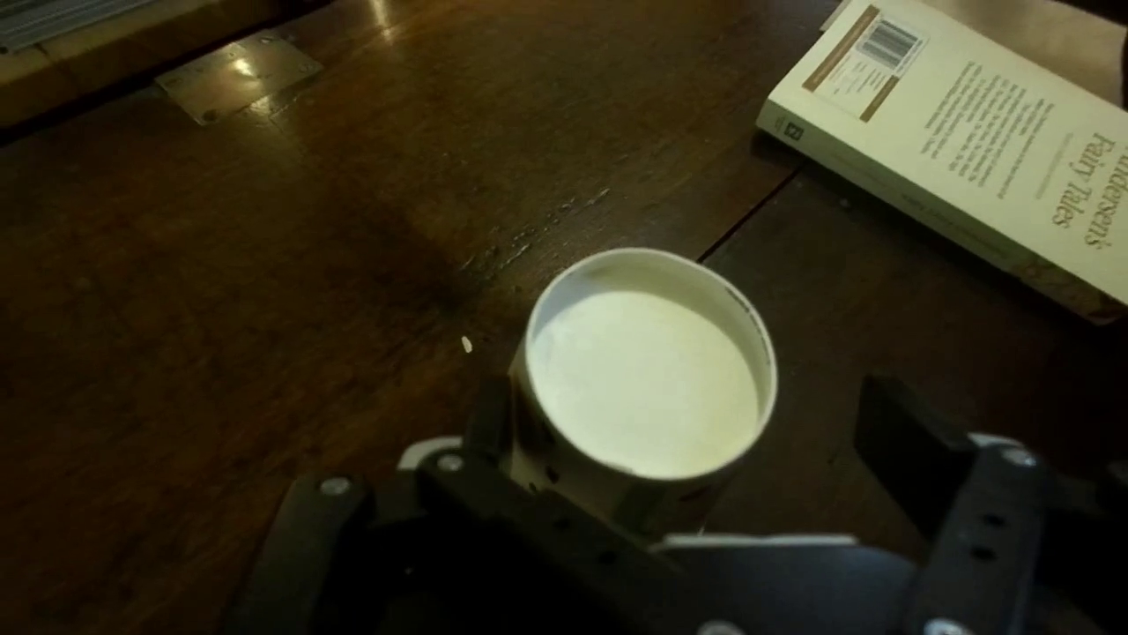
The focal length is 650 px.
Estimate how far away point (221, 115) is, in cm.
36.3
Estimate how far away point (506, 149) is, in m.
0.350
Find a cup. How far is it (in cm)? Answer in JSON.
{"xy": [644, 373], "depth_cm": 14.9}
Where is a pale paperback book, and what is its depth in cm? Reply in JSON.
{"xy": [973, 139], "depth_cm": 33.8}
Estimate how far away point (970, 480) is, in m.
0.105
